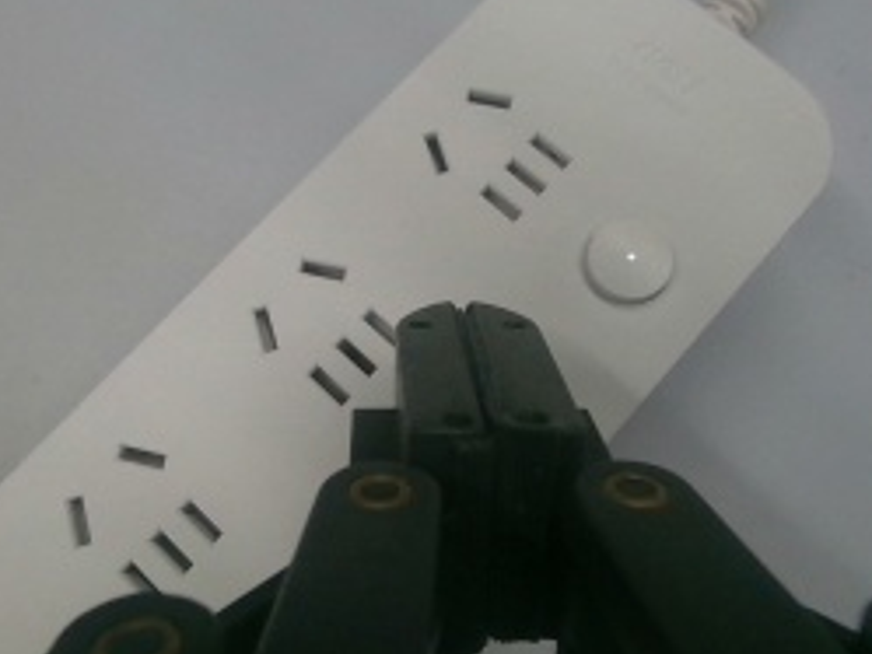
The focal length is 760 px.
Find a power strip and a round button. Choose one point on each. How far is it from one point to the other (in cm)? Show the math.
Power strip: pixel (583, 169), depth ≈ 13.0 cm
Round button: pixel (628, 257), depth ≈ 12.5 cm
Difference in the image plane ≈ 1.7 cm
Depth difference = 13.0 − 12.5 = 0.5 cm
Distance = √(difference in the image plane² + depth difference²) = √(1.7² + 0.5²) = 1.8 cm
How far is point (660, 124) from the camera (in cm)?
13.1
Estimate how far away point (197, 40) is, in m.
0.17
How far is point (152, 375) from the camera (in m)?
0.12
